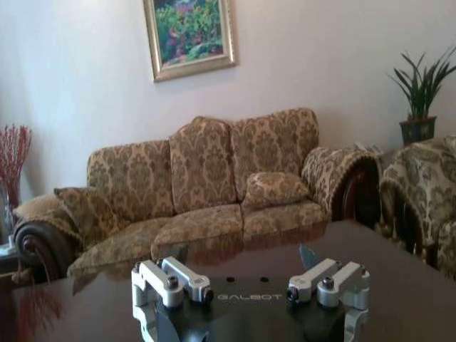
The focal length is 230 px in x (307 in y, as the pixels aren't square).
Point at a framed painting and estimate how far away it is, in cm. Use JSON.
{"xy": [190, 31], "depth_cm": 217.2}
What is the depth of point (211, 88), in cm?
222.2
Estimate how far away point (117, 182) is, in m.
1.974
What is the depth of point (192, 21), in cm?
216.0
